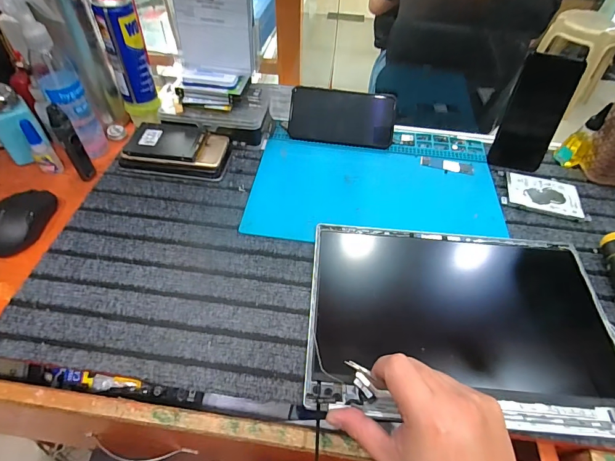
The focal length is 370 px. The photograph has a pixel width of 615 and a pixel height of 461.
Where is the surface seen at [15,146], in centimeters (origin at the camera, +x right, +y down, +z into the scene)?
(-39.8, -11.4, 50.6)

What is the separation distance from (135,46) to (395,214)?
426mm

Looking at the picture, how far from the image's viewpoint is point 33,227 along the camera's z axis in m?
0.450

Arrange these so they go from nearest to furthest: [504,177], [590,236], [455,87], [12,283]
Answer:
1. [12,283]
2. [590,236]
3. [504,177]
4. [455,87]

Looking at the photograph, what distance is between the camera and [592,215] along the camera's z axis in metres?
0.513

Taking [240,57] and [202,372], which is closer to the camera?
[202,372]

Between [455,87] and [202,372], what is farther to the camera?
[455,87]

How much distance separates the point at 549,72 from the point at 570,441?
1.432 feet

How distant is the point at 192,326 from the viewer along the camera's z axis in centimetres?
39.0

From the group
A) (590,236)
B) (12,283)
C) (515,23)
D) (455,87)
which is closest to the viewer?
(12,283)

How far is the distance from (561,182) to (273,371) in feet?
1.632

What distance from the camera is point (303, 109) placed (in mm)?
571

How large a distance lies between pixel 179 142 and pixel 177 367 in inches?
12.20

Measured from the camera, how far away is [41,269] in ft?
1.399

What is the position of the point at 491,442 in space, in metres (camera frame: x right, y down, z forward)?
(0.132, 0.152, 0.267)

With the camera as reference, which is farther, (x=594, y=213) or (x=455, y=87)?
(x=455, y=87)

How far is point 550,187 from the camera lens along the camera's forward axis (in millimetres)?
528

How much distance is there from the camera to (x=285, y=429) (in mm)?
335

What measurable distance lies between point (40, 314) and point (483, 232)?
52.4 cm

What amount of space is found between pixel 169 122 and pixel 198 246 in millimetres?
217

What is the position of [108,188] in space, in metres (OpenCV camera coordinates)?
(-0.273, -0.057, 0.510)

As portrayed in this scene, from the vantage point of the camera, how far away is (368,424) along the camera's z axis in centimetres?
30.6

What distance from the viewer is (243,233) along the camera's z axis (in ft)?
1.544
